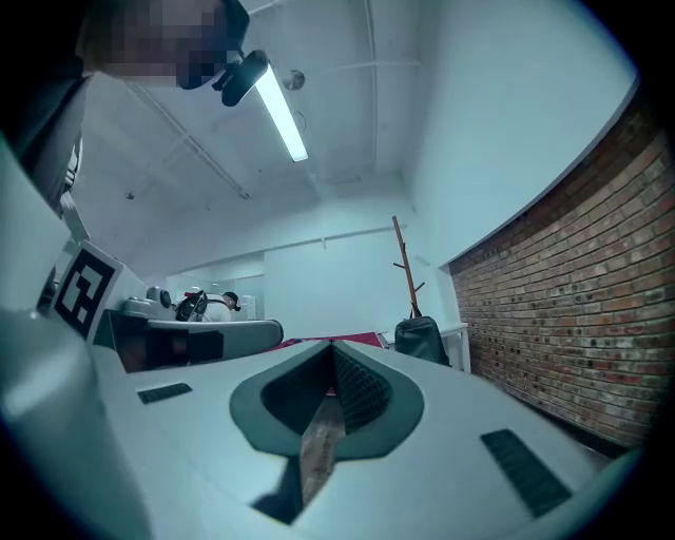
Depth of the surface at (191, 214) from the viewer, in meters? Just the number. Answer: 3.160
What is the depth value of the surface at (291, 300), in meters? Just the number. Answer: 2.220
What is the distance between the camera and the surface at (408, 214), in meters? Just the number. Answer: 2.191
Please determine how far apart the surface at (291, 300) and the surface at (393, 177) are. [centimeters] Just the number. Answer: 255.0
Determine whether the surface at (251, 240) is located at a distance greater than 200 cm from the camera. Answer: Yep.
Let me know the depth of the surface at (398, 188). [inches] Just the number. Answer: 91.5
